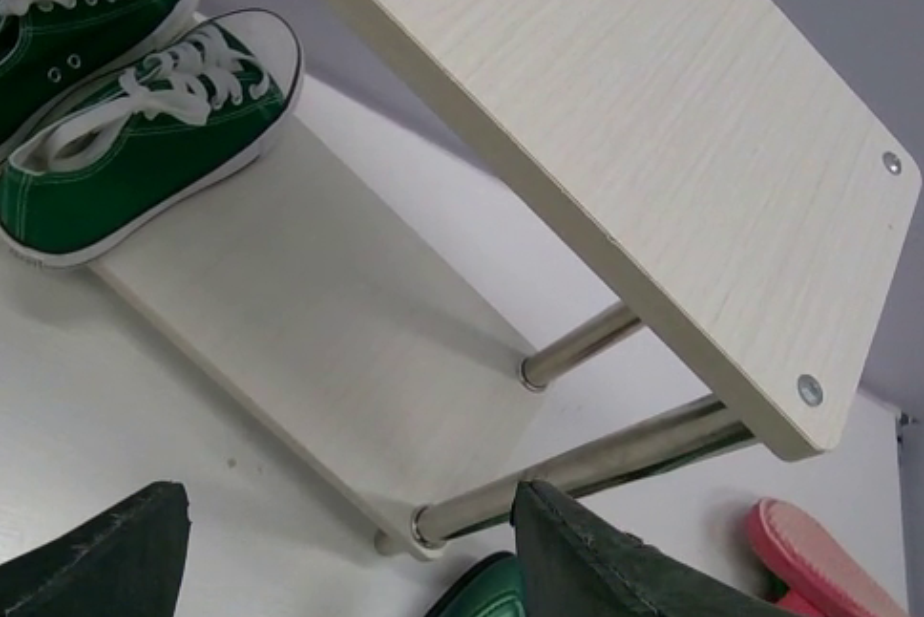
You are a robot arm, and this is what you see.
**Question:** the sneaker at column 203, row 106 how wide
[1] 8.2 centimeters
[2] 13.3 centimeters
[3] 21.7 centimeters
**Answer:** 1

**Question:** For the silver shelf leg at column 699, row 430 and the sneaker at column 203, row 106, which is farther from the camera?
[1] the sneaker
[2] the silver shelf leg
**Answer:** 1

